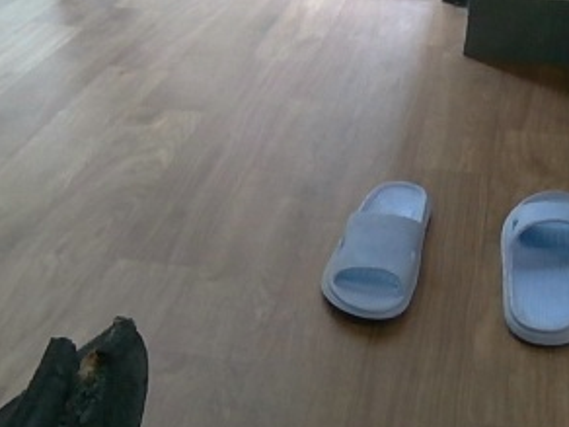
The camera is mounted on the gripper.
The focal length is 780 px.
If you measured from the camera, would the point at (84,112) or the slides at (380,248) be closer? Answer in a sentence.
Measured from the camera, the closer of the point at (84,112) and the slides at (380,248) is the slides at (380,248).

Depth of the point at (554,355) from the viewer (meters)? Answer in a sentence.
The point at (554,355) appears at a camera distance of 0.736 m.

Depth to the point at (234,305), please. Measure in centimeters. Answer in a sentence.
The point at (234,305) appears at a camera distance of 83.2 cm.

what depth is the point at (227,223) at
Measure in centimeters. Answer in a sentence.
The point at (227,223) has a depth from the camera of 95.2 cm.

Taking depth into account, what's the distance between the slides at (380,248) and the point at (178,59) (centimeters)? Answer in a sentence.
The distance from the slides at (380,248) to the point at (178,59) is 67.2 cm.

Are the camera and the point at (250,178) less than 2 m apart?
yes

